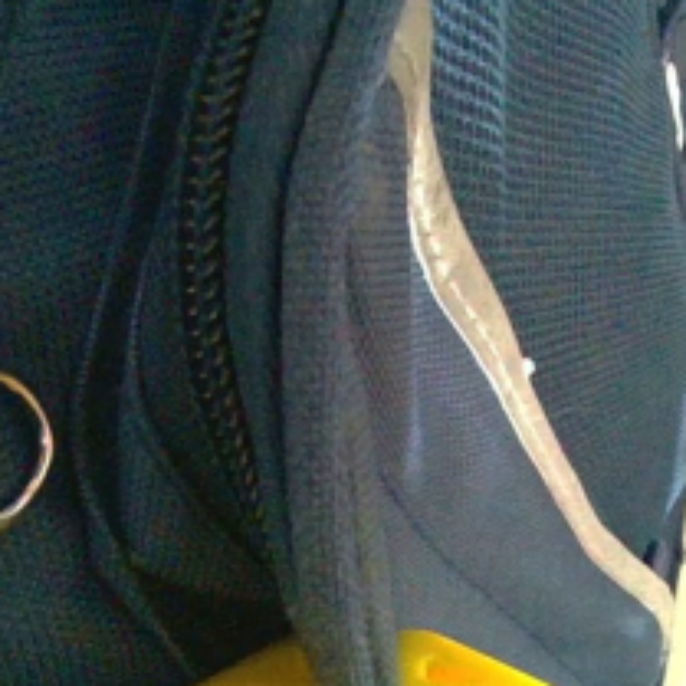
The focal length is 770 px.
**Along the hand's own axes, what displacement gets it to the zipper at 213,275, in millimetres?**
15 millimeters to the left / 51 millimeters up / 3 millimeters back

